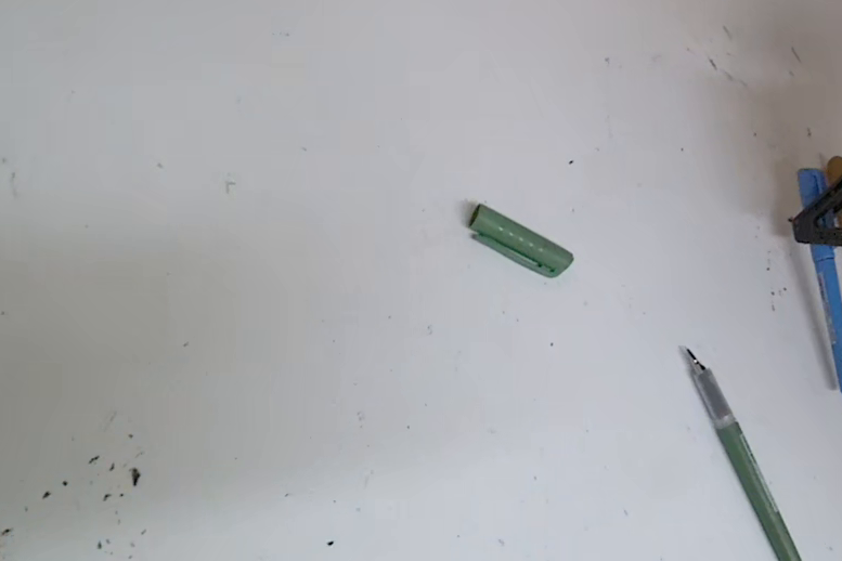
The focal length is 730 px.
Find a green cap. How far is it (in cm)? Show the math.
Location: (520, 242)
Edges: (467, 215), (566, 269)
Size in the image = √((566 − 467)² + (269 − 215)²) = 113 px
Physical size ≈ 5.8 cm
Depth = focal length × physical size ÷ size in the image = 730 × 5.8 ÷ 113 = 37.5 cm
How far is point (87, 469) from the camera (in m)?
0.266
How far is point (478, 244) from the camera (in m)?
0.373
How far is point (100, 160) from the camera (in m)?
0.301
